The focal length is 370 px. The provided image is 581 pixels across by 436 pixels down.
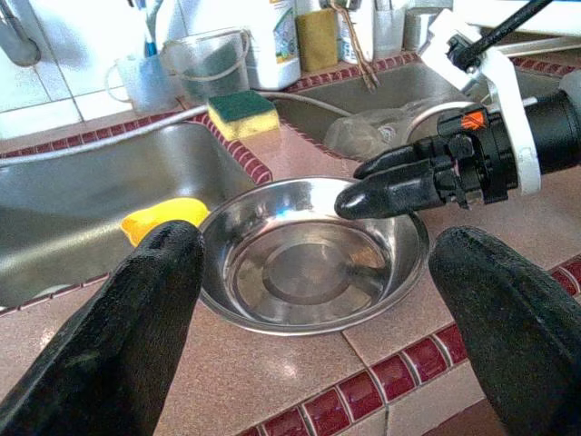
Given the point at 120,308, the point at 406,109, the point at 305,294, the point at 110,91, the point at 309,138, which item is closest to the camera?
the point at 120,308

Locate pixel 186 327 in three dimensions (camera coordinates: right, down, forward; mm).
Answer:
(-26, 28, 92)

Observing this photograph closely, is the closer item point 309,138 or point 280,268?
point 280,268

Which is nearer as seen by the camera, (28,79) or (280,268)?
(280,268)

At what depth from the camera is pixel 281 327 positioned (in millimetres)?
172

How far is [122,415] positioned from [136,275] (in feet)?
0.081

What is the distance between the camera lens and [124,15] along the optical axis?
0.519m

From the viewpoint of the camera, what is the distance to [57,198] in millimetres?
514

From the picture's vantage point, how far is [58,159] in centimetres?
48.9

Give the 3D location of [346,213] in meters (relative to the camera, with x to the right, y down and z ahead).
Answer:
(0.036, -0.001, 0.247)

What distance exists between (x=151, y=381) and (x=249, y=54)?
55.7 centimetres

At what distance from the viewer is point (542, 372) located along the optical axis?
0.062 meters

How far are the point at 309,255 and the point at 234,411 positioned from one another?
111mm

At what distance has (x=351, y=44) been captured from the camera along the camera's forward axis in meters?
0.634

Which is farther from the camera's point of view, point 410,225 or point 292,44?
point 292,44

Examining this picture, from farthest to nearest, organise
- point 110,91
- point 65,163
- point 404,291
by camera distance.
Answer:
point 110,91 > point 65,163 > point 404,291

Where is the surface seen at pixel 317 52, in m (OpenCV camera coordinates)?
(0.044, -0.285, 0.635)

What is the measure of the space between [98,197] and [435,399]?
514mm

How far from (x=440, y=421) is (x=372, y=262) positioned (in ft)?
0.334

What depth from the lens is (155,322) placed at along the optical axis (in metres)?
0.071

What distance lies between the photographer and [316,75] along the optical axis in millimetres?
621

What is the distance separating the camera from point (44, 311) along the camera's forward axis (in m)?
0.235

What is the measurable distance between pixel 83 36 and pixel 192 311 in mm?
566
